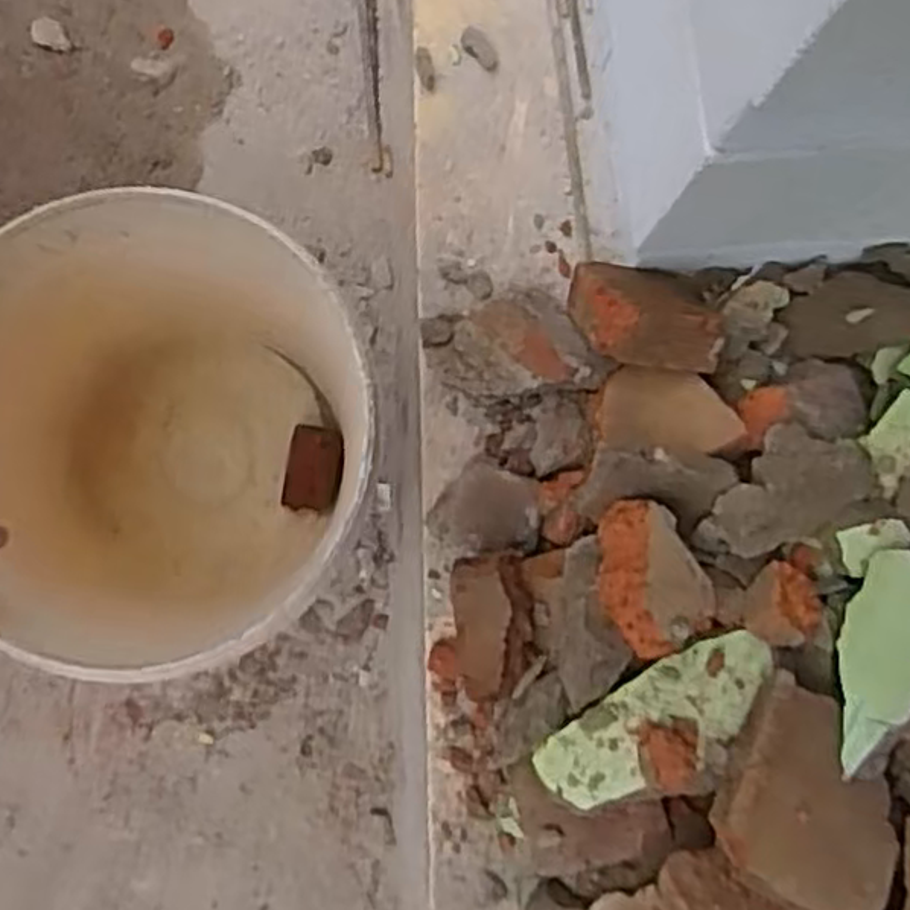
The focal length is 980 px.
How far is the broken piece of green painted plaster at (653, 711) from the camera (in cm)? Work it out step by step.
Endpoints: (554, 796), (771, 648)
True size ≈ 18.7 cm
Size in pixels = sqrt((771 - 554)^2 + (796 - 648)^2) = 263 px
Distance = focal length * true size / size in pixels = 980 * 18.7 / 263 = 69.7 cm
